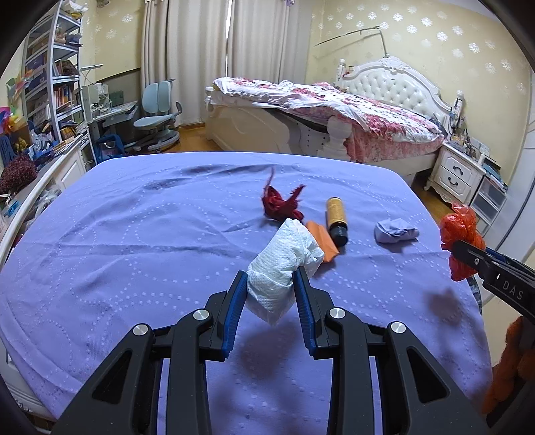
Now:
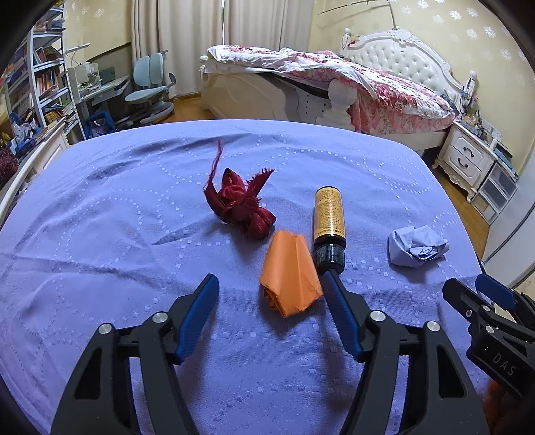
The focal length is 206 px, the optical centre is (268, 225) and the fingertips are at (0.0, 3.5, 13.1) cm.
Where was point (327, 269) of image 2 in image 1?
[338, 242]
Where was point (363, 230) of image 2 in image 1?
[358, 224]
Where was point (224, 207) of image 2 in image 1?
[273, 209]
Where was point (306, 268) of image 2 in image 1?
[327, 241]
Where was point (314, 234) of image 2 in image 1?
[328, 224]
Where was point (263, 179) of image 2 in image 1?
[298, 191]
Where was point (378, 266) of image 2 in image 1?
[369, 243]
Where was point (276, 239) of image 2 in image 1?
[307, 226]
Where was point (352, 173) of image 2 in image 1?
[349, 191]
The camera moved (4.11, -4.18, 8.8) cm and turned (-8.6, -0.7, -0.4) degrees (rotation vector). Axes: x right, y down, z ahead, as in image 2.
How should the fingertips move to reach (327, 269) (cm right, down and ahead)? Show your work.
In image 1: (338, 242)
Lens distortion: small
Corrected for the turn = (338, 242) rotated by (8.6, 0.7, 0.4) degrees = (341, 212)
Disparity in y = 212 - 269 = -57 px
Pixels from centre = 212 - 225 = -13 px
Depth = (focal length * move down - pixels from centre * move ahead) / disparity = (206 * (-4.18) - (-13) * 8.8) / (-57) = (-861.08 - (-114.4)) / (-57) = -746.68 / (-57) = 13.1 cm
Right of the camera ≈ 3.9 cm
Down from the camera ≈ 3.0 cm
From the fingertips = (right, down, depth) - fingertips = (3.9, 3.0, 13.1) - (0.0, 3.5, 13.1) = (3.9, -0.5, 0.0) cm
Would closing now pinch that exact spot? maybe
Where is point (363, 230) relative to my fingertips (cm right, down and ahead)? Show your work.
In image 1: (358, 224)
Lens distortion: small
Corrected for the turn = (358, 224) rotated by (8.6, 0.7, 0.4) degrees = (362, 193)
Disparity in y = 193 - 230 = -37 px
Pixels from centre = 193 - 225 = -32 px
Depth = (focal length * move down - pixels from centre * move ahead) / disparity = (206 * (-4.18) - (-32) * 8.8) / (-37) = (-861.08 - (-281.6)) / (-37) = -579.48 / (-37) = 15.7 cm
Right of the camera ≈ 7.7 cm
Down from the camera ≈ 0.5 cm
From the fingertips = (right, down, depth) - fingertips = (7.7, 0.5, 15.7) - (0.0, 3.5, 13.1) = (7.7, -3.0, 2.6) cm
Would closing now pinch that exact spot? no
